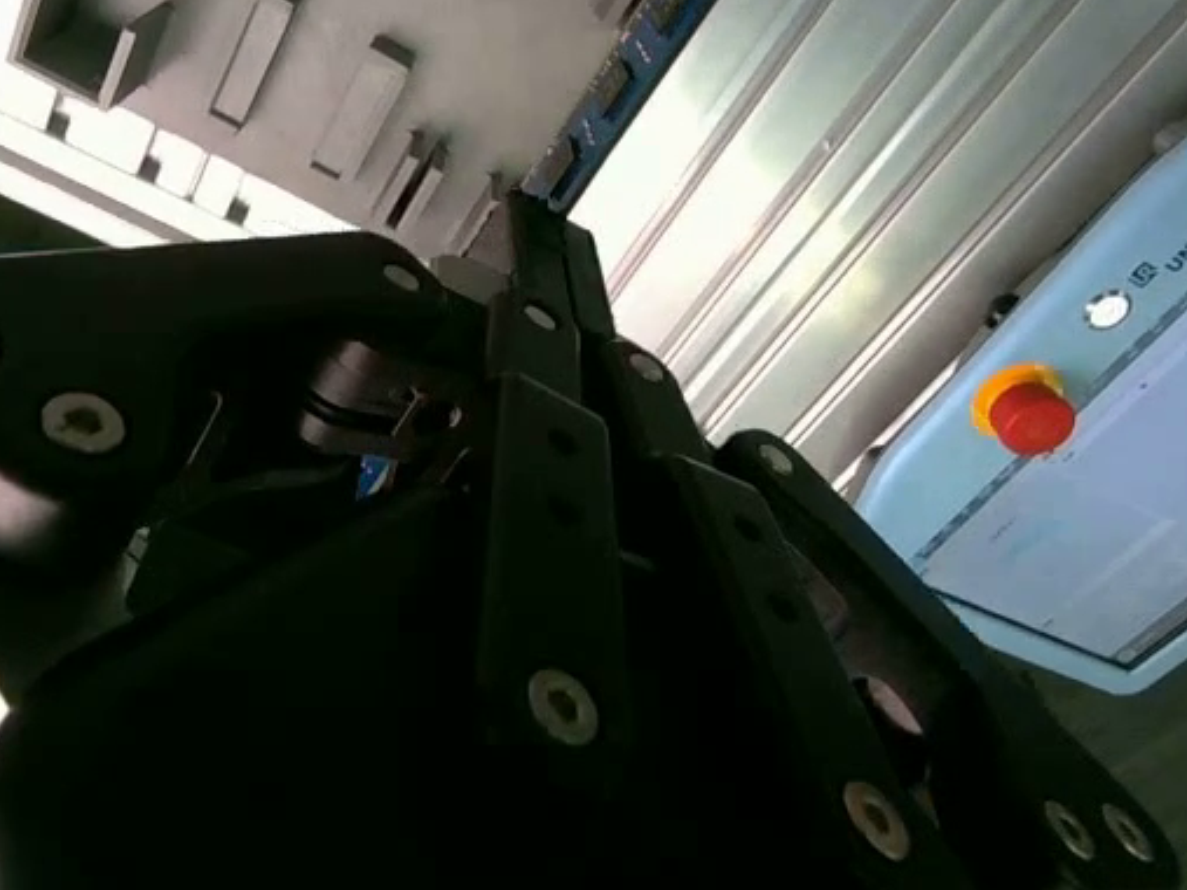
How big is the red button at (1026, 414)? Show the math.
Actual size ≈ 2.9 cm
Edges: (1005, 393), (1058, 446)
Size in pixels = √((1058 - 1005)² + (446 - 393)²) = 75 px
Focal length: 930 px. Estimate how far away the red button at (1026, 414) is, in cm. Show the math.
Depth = focal length × actual size / size in pixels = 930 × 2.9 / 75 = 36.0 cm
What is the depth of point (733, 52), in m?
0.354
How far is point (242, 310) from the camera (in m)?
0.095
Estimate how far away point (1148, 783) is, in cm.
189.8
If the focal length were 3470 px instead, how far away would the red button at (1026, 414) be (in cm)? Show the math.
Depth = focal length × actual size / size in pixels = 3470 × 2.9 / 75 = 134.2 cm
